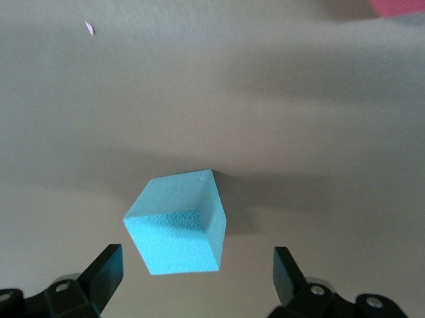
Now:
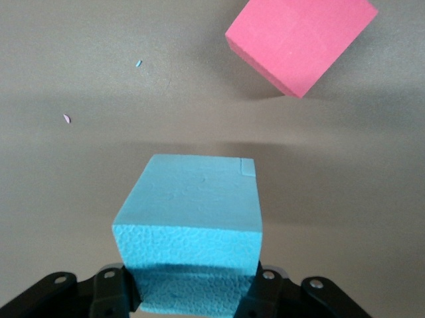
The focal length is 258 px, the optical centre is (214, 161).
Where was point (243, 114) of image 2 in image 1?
[321, 40]
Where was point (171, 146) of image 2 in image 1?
[223, 75]
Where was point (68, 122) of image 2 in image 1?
[92, 33]
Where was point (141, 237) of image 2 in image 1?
moved
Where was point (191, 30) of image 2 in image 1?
out of view
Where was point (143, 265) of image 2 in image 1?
moved
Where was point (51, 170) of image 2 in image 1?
[67, 96]
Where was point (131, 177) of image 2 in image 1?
[167, 112]
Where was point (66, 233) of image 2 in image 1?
[83, 173]
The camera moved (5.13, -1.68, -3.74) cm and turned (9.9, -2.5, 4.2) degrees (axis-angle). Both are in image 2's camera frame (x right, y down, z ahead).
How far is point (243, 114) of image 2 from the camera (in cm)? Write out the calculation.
In image 1: (321, 40)
Lens distortion: small
Corrected for the turn = (321, 40) rotated by (-9.9, 2.5, -4.2) degrees = (320, 82)
Disparity in x = 320 - 243 = 77 px
Pixels from centre = 320 - 214 = 106 px
Depth = (focal length · move right - pixels from centre · move ahead) / disparity = (258 · 5.13 - 106 · (-3.74)) / 77 = (1323.54 - (-396.44)) / 77 = 1719.98 / 77 = 22.3 cm
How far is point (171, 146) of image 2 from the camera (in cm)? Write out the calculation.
In image 1: (223, 75)
Lens distortion: small
Corrected for the turn = (223, 75) rotated by (-9.9, 2.5, -4.2) degrees = (229, 121)
Disparity in x = 229 - 171 = 58 px
Pixels from centre = 229 - 214 = 15 px
Depth = (focal length · move right - pixels from centre · move ahead) / disparity = (258 · 5.13 - 15 · (-3.74)) / 58 = (1323.54 - (-56.1)) / 58 = 1379.64 / 58 = 23.8 cm
